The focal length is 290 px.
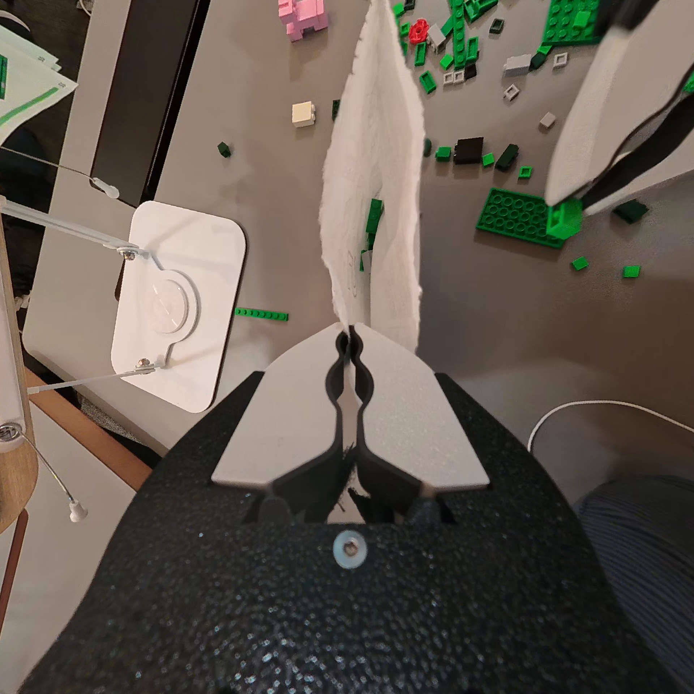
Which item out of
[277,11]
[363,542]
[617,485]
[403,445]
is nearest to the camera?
[363,542]

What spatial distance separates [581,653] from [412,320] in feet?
0.341

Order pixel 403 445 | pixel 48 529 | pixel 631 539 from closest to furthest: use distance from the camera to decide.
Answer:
pixel 403 445 < pixel 631 539 < pixel 48 529

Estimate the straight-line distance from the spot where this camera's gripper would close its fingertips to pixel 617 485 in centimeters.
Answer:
19.8

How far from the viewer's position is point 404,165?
0.377 ft

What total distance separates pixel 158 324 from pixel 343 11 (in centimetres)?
36.3

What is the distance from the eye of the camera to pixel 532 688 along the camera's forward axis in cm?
3.7

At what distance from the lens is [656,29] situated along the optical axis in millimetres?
85

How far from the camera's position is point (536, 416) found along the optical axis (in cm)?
23.9

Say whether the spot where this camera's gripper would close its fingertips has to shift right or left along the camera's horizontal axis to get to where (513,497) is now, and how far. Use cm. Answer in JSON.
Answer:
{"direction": "right", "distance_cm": 3.4}

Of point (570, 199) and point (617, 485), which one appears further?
point (617, 485)

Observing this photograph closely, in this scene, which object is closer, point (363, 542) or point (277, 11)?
point (363, 542)

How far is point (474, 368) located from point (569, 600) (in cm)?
21.9

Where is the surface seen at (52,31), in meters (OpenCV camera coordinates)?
(-1.392, -1.491, 1.376)

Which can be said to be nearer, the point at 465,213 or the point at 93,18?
the point at 465,213

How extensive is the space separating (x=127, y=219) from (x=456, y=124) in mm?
387

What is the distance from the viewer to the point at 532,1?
0.221 m

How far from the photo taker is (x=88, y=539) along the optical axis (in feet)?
1.172

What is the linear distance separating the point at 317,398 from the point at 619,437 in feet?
0.859

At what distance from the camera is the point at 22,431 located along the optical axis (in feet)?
0.626

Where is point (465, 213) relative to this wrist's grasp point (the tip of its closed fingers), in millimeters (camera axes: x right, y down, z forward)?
(100, -103, 102)

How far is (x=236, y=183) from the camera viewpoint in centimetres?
31.3

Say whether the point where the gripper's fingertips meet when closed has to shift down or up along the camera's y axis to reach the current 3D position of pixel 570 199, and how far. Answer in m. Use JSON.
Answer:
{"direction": "up", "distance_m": 0.057}

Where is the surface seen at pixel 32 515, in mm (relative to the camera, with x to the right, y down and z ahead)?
(-423, 227, 392)

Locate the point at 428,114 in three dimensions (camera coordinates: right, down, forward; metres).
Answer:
(0.070, -0.199, 0.249)

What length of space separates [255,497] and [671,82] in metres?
0.171

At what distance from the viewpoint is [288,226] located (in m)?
0.297
